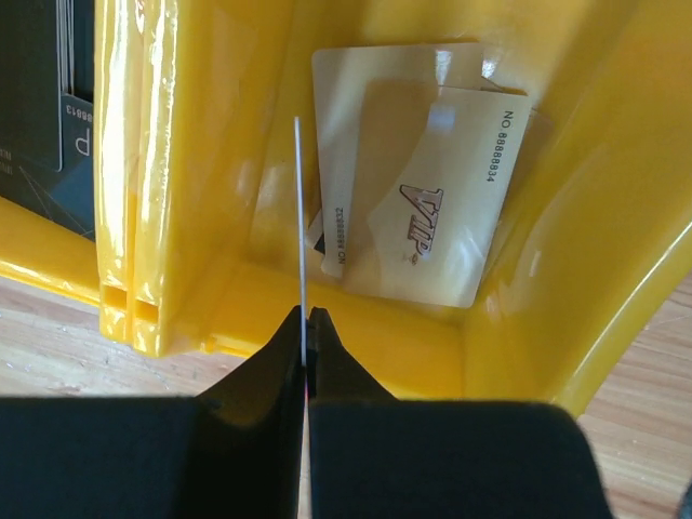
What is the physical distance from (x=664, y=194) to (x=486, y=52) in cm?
7.5

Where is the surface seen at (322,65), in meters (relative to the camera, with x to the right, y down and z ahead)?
(-0.008, -0.064, 0.152)

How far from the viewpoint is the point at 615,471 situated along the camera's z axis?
0.789 feet

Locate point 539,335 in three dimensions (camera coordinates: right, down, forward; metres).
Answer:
(0.054, 0.021, 0.133)

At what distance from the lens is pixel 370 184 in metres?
0.169

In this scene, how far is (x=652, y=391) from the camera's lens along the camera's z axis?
211 millimetres

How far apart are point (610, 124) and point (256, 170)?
0.368 feet

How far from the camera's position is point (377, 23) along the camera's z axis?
5.84 inches

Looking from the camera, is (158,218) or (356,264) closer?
(158,218)

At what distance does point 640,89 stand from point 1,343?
32.2 cm

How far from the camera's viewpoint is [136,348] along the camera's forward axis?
12.9cm

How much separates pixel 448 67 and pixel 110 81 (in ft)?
0.331

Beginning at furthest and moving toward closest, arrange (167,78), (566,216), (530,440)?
(566,216) > (167,78) > (530,440)

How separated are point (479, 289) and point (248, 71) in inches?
4.74

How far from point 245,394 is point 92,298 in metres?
0.121

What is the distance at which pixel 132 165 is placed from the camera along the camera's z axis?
100 mm

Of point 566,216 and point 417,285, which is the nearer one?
point 566,216

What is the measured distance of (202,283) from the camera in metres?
0.144

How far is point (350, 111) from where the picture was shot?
0.157 metres

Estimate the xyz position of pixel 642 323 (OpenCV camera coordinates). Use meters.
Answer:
(0.066, 0.014, 0.106)

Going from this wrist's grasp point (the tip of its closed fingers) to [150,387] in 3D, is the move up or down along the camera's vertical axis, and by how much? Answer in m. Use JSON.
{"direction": "down", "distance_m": 0.054}

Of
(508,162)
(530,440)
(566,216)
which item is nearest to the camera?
(530,440)

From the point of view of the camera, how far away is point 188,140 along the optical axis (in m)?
0.100

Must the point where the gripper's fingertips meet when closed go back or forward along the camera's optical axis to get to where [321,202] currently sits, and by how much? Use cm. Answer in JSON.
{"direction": "forward", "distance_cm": 2.7}

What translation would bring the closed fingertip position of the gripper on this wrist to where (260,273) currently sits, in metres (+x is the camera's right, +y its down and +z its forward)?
(-0.025, -0.013, 0.045)

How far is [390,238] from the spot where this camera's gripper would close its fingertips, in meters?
0.050

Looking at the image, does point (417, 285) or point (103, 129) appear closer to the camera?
point (103, 129)
